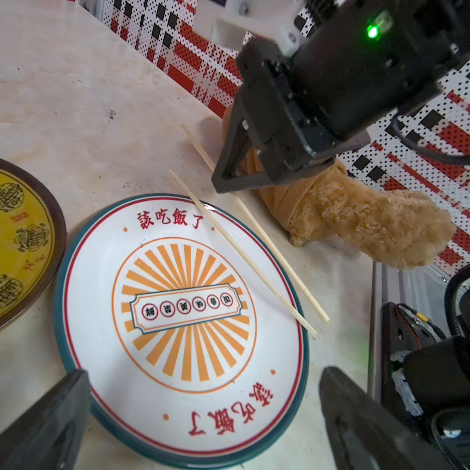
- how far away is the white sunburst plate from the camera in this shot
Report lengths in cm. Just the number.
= 16.1
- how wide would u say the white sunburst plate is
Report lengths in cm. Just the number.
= 18.5
